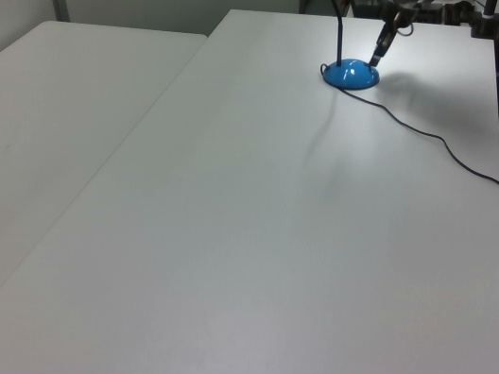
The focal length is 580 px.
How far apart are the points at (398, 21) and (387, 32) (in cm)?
3.7
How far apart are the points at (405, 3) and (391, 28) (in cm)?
17.2
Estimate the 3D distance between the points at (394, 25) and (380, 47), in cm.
5.7
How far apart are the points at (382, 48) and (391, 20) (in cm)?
6.7
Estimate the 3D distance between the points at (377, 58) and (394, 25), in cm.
11.1
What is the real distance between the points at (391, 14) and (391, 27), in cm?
3.2
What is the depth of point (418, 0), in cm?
116.6
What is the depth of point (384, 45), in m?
1.352
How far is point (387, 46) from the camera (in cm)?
135.0
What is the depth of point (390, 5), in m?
1.324
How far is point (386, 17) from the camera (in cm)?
133.8
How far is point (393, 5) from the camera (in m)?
1.333
